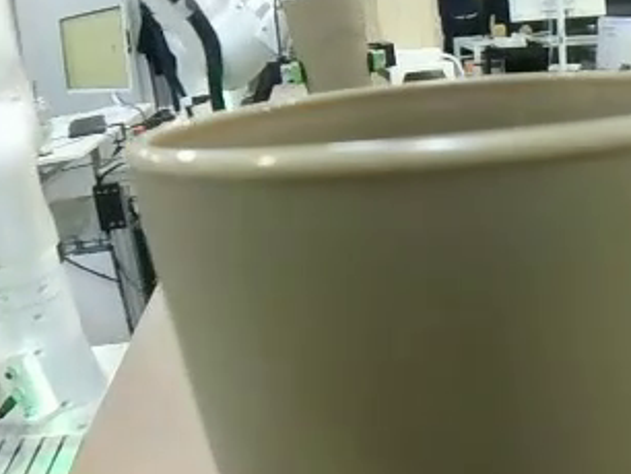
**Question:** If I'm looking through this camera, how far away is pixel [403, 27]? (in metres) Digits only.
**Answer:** 2.470

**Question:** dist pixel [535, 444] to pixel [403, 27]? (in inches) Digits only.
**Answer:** 99.5

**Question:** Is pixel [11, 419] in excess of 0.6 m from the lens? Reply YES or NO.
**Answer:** YES

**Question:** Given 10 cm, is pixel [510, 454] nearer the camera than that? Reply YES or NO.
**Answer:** YES

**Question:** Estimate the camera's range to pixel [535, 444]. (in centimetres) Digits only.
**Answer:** 6.4

